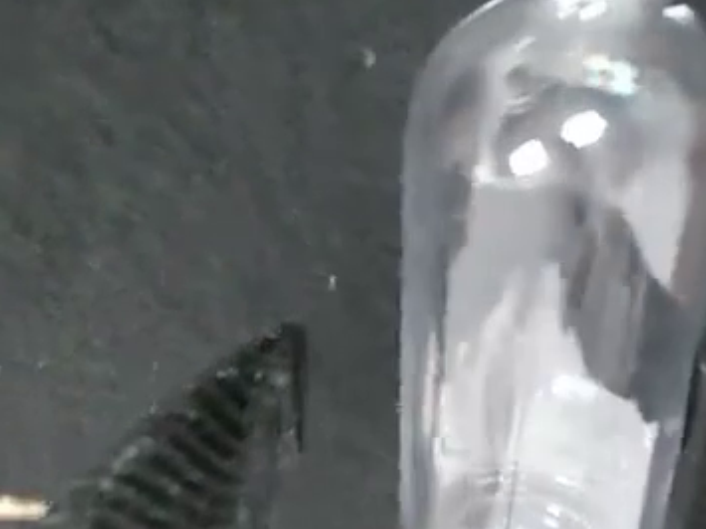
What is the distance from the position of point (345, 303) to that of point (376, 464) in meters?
0.039

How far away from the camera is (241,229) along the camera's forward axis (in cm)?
15.3

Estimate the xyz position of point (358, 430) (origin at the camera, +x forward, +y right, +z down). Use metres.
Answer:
(0.175, 0.001, 0.032)

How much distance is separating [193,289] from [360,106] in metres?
0.046

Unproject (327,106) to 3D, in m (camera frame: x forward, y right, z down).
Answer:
(0.138, -0.004, -0.024)

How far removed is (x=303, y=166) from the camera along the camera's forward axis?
145 mm

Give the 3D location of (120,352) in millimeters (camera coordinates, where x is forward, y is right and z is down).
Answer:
(168, -42, 16)

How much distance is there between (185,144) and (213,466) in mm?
60

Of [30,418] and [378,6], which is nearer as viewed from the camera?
[378,6]

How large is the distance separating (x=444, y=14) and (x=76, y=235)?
0.238 feet

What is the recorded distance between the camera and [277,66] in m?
0.137

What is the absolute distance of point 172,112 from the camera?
14.3cm

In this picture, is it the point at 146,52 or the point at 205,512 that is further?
the point at 146,52

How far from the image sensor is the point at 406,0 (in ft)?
0.417

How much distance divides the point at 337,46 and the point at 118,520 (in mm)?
72

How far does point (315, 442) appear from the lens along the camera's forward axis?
0.178 m

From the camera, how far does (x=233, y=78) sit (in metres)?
0.139

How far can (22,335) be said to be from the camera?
167mm

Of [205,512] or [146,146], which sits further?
[146,146]

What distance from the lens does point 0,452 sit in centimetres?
18.5
